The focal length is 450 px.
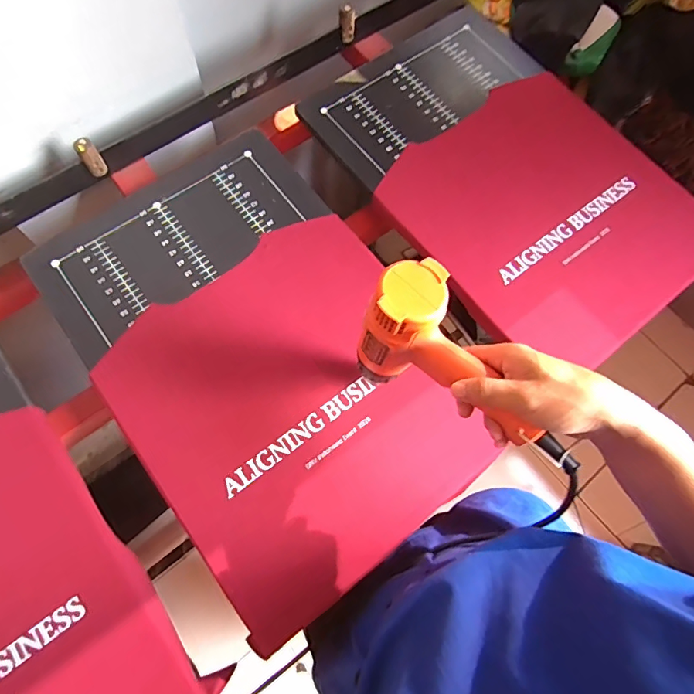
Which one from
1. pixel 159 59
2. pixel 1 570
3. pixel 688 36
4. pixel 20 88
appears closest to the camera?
pixel 1 570

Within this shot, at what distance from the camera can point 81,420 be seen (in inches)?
23.91

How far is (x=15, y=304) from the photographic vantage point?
690mm

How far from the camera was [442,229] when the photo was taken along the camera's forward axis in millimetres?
683

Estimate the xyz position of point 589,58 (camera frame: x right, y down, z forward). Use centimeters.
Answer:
(43.3, -51.8, 81.8)

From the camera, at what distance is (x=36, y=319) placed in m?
0.636

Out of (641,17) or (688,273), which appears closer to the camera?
(688,273)

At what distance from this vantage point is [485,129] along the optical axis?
764 millimetres

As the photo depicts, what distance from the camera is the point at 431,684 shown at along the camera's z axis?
0.320 meters

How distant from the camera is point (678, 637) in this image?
243mm

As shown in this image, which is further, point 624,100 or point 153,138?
point 624,100

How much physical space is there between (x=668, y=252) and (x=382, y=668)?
2.290ft

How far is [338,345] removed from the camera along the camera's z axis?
1.952 feet

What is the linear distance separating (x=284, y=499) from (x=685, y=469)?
39.2 cm

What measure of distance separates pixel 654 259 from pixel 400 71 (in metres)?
0.509

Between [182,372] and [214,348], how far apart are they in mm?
50

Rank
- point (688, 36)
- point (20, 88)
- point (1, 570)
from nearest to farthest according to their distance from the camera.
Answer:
point (1, 570)
point (20, 88)
point (688, 36)

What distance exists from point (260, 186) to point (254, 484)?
43.1 cm

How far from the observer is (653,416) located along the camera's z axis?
1.170ft

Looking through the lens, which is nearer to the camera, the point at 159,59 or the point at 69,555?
the point at 69,555

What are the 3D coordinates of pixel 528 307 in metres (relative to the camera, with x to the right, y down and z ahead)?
(0.255, -0.056, 0.650)

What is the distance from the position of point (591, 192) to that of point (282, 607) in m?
0.744

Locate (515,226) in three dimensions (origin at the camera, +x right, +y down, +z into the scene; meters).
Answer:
(0.259, -0.188, 0.706)
